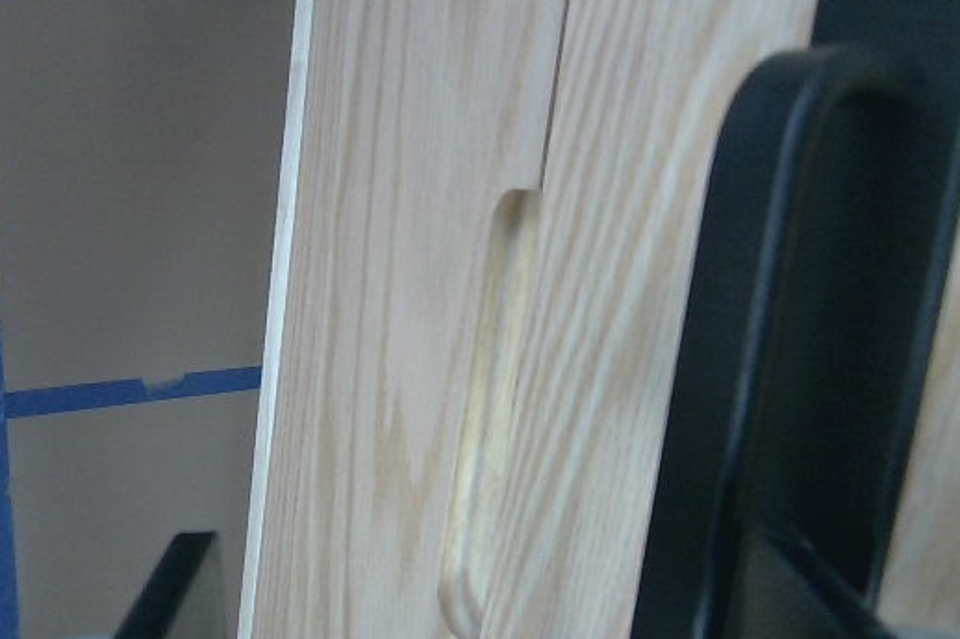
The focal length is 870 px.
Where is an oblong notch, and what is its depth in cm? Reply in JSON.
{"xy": [482, 439], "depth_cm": 23.4}
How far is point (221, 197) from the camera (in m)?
0.339
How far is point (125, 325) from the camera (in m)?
0.330
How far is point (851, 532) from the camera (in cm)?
14.5
